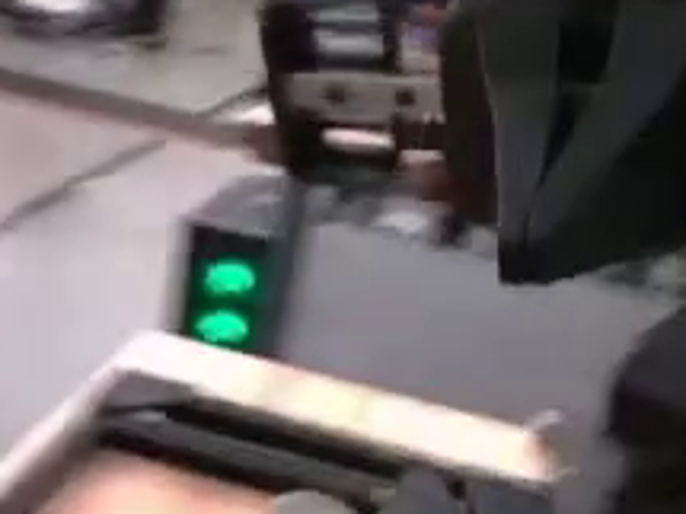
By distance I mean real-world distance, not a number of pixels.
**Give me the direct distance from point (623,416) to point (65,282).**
262.9 cm

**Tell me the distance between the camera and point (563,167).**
22.0 cm

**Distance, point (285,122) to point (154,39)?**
576.0 cm

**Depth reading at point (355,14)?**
29.4 cm

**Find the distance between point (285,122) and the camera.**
31.1 cm

